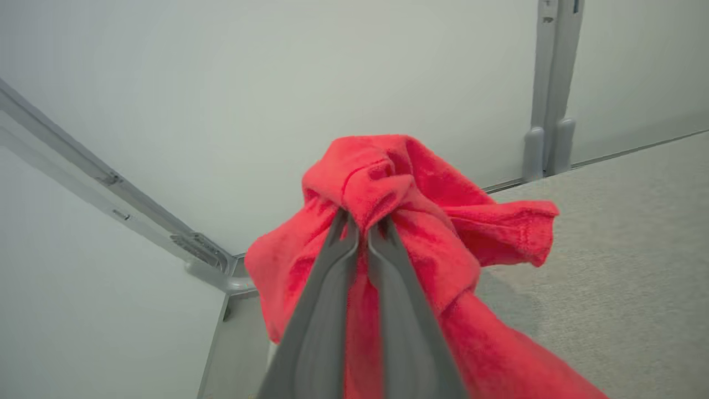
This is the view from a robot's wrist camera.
In the depth comparison of the spot at pixel (586, 317) and the spot at pixel (385, 20), the closer one is the spot at pixel (586, 317).
The spot at pixel (123, 216) lies at roughly 61.4 cm from the camera.
The estimated depth of the spot at pixel (268, 165) from the camera is 65.9 cm.
The range from the camera to the spot at pixel (556, 330) is 24.8 cm.
Straight-line distance, the spot at pixel (385, 20) to the spot at pixel (586, 317): 48.1 cm.
